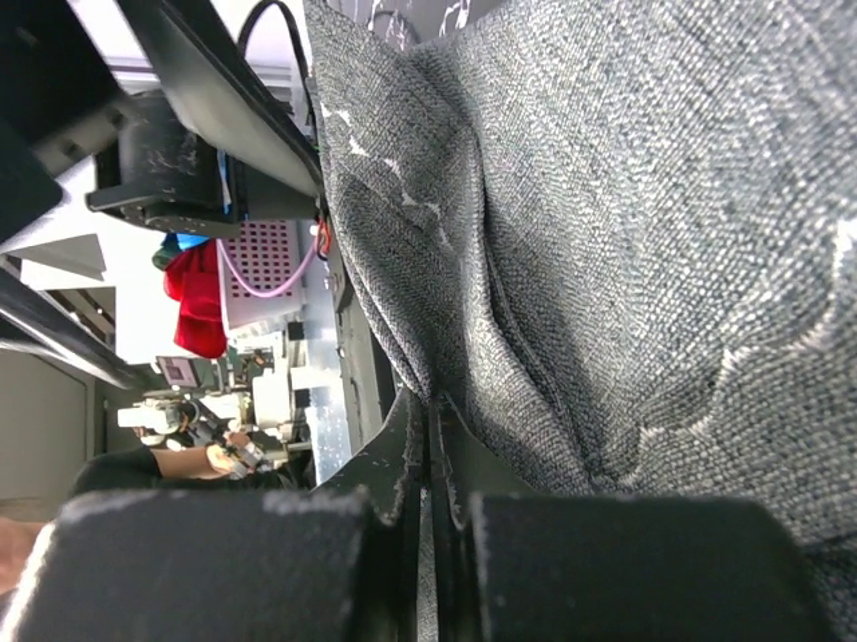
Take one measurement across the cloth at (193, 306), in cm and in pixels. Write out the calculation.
Actual size: about 13.8 cm
Opposite edges: (188, 250), (199, 356)
Size in the image = sqrt((199 - 188)^2 + (356 - 250)^2) = 107 px
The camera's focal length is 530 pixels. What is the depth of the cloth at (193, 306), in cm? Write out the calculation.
Distance from the camera = focal length * actual size / size in the image = 530 * 13.8 / 107 = 68.4 cm
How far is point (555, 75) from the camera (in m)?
0.101
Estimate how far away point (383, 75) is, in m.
0.124
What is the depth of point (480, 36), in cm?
11.9
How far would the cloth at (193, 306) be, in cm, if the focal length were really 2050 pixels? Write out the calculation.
Distance from the camera = focal length * actual size / size in the image = 2050 * 13.8 / 107 = 264.4 cm
